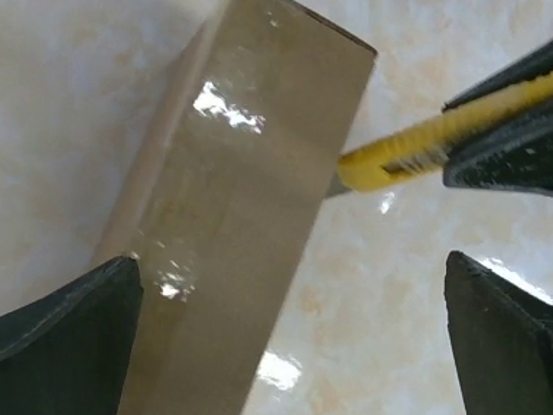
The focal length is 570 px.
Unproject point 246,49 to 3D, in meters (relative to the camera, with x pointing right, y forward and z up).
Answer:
(-0.009, 0.168, 0.047)

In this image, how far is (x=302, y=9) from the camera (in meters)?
0.174

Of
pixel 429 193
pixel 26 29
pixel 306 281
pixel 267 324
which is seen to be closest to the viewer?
pixel 267 324

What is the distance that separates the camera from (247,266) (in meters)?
0.168

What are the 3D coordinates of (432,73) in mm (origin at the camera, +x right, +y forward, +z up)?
(84, 301, 72)

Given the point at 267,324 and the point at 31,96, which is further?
the point at 31,96

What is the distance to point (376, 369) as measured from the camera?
290mm

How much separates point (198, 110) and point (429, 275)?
0.184 m

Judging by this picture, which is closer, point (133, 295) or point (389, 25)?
point (133, 295)

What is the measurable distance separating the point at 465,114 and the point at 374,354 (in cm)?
16.0

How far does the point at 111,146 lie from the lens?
244mm

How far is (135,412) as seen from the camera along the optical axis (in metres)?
0.157

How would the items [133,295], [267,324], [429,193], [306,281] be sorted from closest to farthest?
[133,295] → [267,324] → [306,281] → [429,193]

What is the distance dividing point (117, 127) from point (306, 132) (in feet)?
0.346

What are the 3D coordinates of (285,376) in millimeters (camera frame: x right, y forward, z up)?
(4, 273, -81)

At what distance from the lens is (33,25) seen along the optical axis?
0.763 feet

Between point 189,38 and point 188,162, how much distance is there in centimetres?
11.3

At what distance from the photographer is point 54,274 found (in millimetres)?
236

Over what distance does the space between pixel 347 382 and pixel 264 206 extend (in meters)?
0.150

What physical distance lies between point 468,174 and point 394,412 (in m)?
0.170

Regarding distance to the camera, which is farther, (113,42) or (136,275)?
(113,42)

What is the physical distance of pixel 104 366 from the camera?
4.86 inches

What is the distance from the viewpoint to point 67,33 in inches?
9.34
